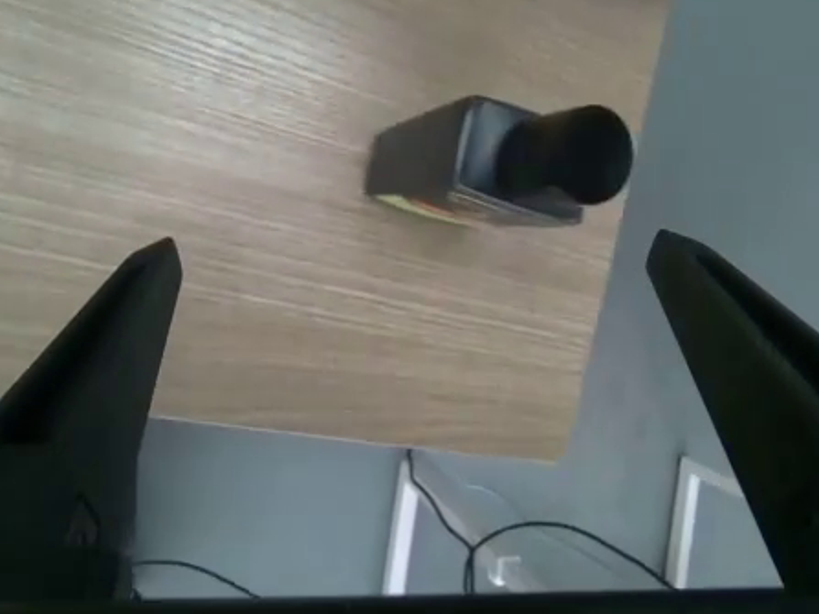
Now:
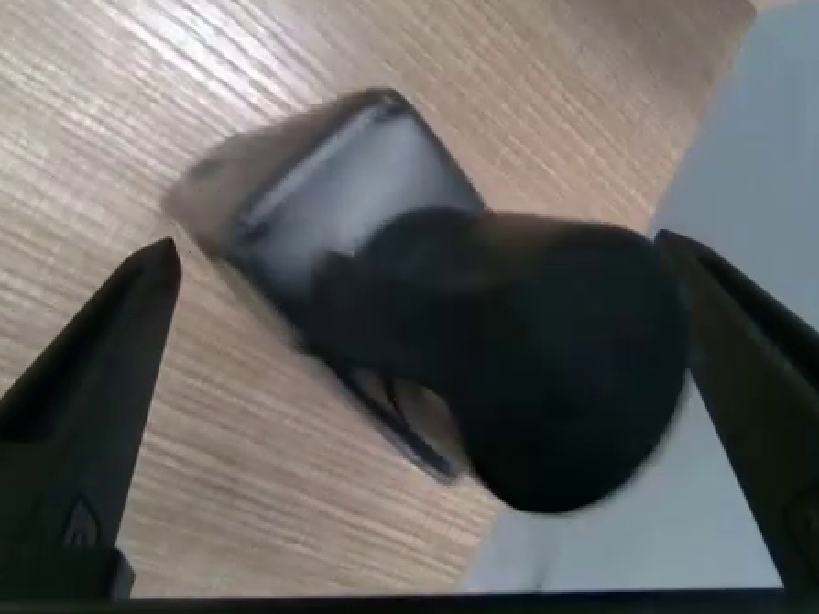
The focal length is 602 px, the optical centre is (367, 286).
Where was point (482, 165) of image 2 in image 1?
[513, 90]
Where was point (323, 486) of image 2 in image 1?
[475, 313]
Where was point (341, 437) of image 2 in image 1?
[477, 281]
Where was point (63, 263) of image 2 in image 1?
[305, 219]
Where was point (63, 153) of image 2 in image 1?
[289, 161]
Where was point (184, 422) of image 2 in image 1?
[388, 292]
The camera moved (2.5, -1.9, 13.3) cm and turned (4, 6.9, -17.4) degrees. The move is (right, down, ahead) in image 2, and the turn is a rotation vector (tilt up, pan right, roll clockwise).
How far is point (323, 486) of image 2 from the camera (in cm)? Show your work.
Match in image 1: (475, 313)
Lens distortion: small
Without the rotation = (475, 313) rotated by (-4, -6.9, 17.4) degrees = (384, 374)
Shift in y = 374 - 486 = -112 px
Pixels from centre = 374 - 286 = 88 px
Depth = (focal length * move down - pixels from centre * move ahead) / shift = (602 * (-1.9) - 88 * 13.3) / (-112) = (-1143.8 - 1170.4) / (-112) = -2314.2 / (-112) = 20.7 cm
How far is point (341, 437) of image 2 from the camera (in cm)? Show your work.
Match in image 1: (477, 281)
Lens distortion: small
Without the rotation = (477, 281) rotated by (-4, -6.9, 17.4) degrees = (395, 344)
Shift in y = 344 - 437 = -93 px
Pixels from centre = 344 - 286 = 58 px
Depth = (focal length * move down - pixels from centre * move ahead) / shift = (602 * (-1.9) - 58 * 13.3) / (-93) = (-1143.8 - 771.4) / (-93) = -1915.2 / (-93) = 20.6 cm
